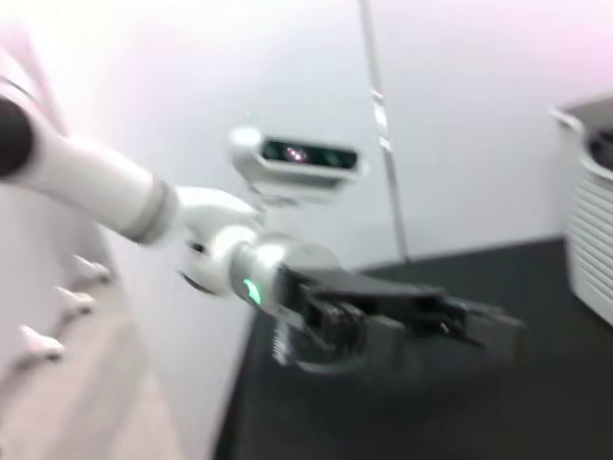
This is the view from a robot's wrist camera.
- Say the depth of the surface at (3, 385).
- 2245 millimetres.
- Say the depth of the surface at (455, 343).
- 589 millimetres.
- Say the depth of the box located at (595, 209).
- 528 millimetres.
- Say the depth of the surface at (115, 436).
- 1863 millimetres.
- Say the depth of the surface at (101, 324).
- 2629 millimetres.
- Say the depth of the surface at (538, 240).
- 753 millimetres.
